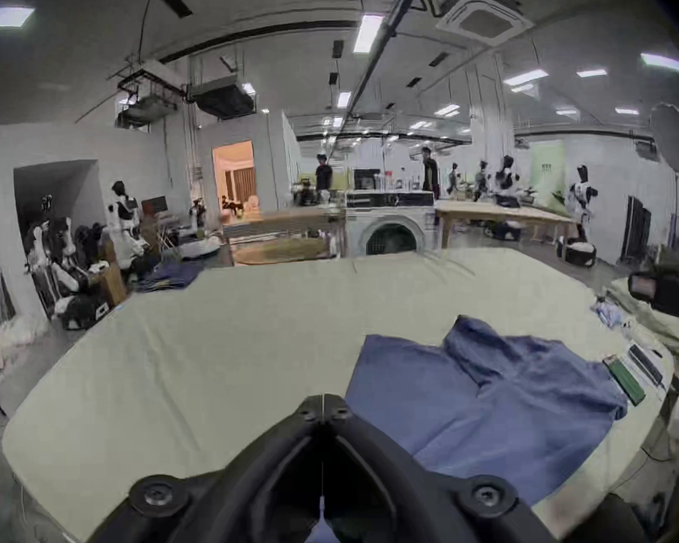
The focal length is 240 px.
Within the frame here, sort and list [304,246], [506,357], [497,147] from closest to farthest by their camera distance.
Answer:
[506,357] → [304,246] → [497,147]

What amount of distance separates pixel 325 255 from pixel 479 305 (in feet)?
4.261

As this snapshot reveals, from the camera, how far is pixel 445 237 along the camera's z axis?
5.146 ft

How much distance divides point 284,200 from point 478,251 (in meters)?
5.554

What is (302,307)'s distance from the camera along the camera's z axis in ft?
2.154

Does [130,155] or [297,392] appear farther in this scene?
[130,155]

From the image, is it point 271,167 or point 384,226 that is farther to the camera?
point 271,167

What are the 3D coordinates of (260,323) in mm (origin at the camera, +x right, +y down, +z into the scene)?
(-201, 132, 576)

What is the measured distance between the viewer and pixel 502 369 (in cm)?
36.4

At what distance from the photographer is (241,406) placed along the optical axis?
32.7cm

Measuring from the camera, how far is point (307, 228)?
152.8 centimetres

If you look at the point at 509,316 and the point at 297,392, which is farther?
the point at 509,316

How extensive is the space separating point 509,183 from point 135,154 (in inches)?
294.48

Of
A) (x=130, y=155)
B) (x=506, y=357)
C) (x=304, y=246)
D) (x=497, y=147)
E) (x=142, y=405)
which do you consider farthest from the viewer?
(x=497, y=147)

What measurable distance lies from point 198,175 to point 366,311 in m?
6.423

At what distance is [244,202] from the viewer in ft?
19.534

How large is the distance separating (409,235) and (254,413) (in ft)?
4.692

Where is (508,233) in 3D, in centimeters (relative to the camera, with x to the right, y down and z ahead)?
(304.9, -73.6, 359.5)

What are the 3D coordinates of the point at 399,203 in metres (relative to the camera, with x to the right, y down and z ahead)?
(0.375, -0.425, 1.415)

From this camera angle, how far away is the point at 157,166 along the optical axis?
4.275 metres

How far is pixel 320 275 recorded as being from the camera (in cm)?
90.0

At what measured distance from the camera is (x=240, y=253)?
1838 millimetres

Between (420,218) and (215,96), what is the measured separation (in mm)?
5052
